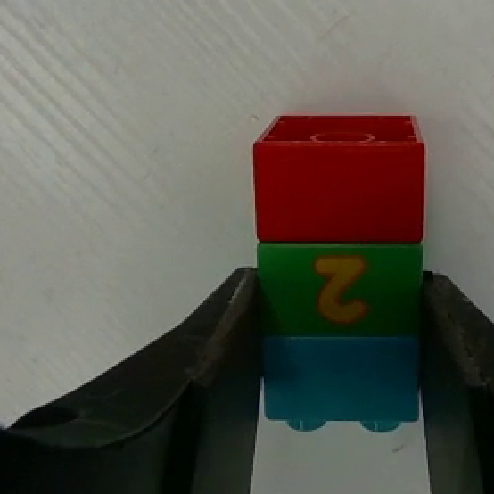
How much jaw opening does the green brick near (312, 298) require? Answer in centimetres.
1.8 cm

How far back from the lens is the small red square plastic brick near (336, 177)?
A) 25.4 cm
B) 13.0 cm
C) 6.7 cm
B) 13.0 cm

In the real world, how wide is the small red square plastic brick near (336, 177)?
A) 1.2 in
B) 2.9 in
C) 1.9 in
A) 1.2 in

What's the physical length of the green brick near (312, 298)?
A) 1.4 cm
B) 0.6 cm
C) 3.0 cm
C) 3.0 cm

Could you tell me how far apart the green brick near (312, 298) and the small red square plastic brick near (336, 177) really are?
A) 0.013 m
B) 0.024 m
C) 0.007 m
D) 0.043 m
B) 0.024 m

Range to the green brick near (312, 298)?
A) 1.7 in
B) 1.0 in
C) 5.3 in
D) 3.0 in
C) 5.3 in

